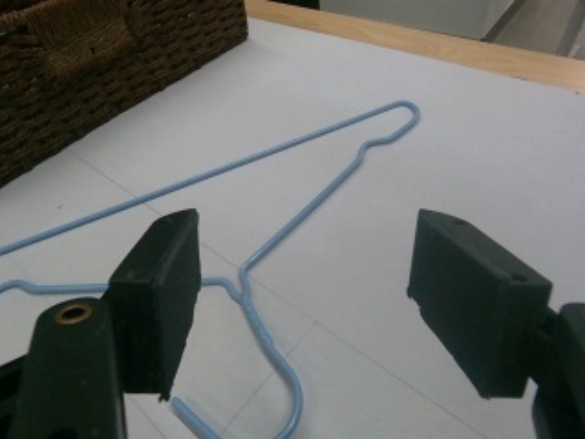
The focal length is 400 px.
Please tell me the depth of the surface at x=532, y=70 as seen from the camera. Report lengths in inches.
around 16.0 inches

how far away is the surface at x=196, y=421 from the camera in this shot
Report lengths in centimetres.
around 18.7 centimetres

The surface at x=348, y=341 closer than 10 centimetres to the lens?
nope

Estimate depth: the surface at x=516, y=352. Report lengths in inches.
around 2.9 inches

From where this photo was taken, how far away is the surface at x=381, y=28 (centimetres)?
around 50.0 centimetres

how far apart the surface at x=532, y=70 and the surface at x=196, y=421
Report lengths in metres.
around 0.434 metres

